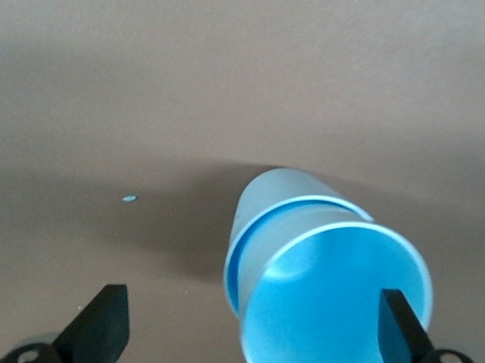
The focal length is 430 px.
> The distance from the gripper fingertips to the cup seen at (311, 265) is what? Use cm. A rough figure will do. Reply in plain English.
From the end effector fingertips to the cup seen at (311, 265) it is 10 centimetres.
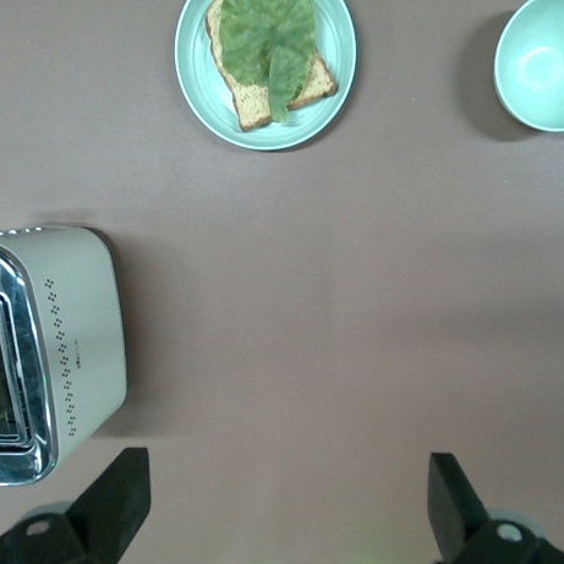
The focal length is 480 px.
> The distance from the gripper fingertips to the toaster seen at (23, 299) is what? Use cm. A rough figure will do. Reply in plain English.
From the end effector fingertips to the toaster seen at (23, 299) it is 38 centimetres.
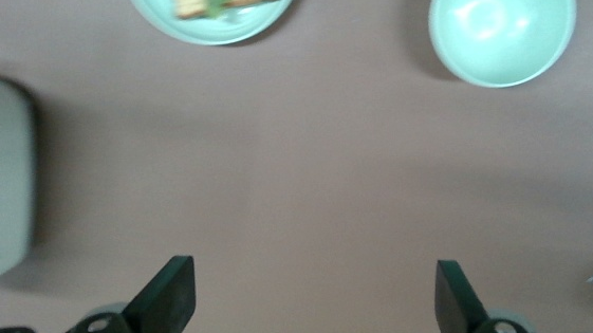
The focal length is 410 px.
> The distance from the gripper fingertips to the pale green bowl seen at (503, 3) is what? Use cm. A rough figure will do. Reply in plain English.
From the end effector fingertips to the pale green bowl seen at (503, 3) it is 37 centimetres.
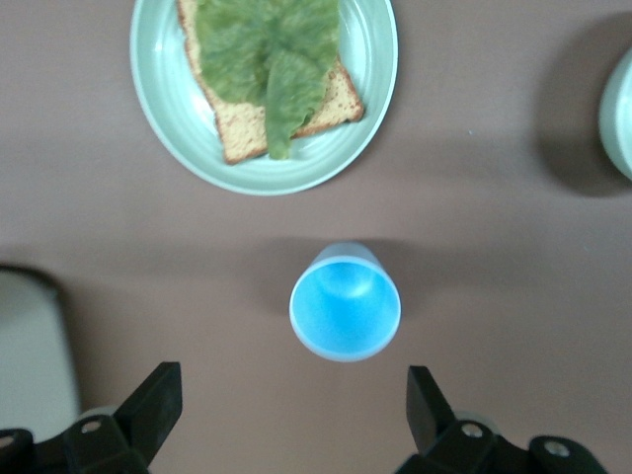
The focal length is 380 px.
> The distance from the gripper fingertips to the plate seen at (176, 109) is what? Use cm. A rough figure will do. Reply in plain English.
From the end effector fingertips to the plate seen at (176, 109) it is 24 centimetres.
